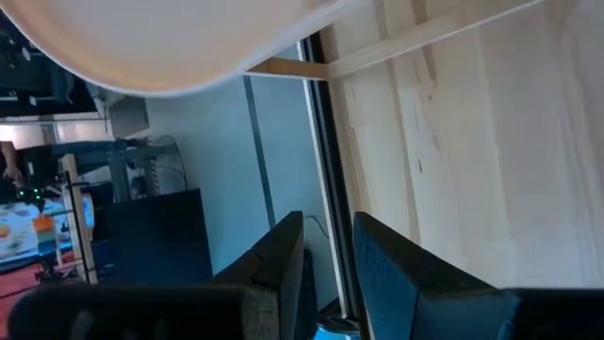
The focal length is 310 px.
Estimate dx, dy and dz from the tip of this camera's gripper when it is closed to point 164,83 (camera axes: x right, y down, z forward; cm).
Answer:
(-8.4, -6.6, 5.2)

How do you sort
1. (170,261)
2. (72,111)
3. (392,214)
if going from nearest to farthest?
1. (392,214)
2. (170,261)
3. (72,111)

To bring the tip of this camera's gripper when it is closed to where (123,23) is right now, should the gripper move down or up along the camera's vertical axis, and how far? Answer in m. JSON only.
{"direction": "up", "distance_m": 0.102}

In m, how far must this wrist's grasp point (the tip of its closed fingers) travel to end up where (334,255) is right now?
0.341

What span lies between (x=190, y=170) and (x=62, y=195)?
1.187 m

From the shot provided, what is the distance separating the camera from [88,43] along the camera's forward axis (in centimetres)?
16.6

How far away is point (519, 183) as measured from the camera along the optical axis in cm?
27.1

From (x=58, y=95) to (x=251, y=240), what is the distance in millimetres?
3275

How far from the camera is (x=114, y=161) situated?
2.764 metres

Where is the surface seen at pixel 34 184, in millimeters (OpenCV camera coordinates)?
(-2414, 106, 2708)

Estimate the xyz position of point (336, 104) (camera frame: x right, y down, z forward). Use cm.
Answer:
(4.3, -9.0, 40.3)

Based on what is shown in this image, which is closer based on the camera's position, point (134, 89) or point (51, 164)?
point (134, 89)

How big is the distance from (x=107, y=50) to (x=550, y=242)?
1.175ft

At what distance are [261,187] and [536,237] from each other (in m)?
1.799

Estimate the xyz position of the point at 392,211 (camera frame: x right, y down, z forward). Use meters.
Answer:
(0.106, 0.046, 0.367)

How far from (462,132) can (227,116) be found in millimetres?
2031

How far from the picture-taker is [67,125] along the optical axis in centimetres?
369.8

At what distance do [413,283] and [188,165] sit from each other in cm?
288.3

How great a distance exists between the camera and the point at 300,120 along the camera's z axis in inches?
65.34

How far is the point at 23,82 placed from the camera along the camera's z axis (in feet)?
10.833

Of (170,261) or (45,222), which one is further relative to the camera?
(45,222)

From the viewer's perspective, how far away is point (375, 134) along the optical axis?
0.369 metres

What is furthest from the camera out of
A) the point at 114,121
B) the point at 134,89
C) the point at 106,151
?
the point at 114,121

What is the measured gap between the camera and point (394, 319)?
0.230 ft

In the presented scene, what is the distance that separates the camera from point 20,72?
3295 millimetres

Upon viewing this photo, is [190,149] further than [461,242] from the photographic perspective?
Yes

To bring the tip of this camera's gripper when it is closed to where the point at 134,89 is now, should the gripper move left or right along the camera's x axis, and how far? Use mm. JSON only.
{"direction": "left", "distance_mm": 100}
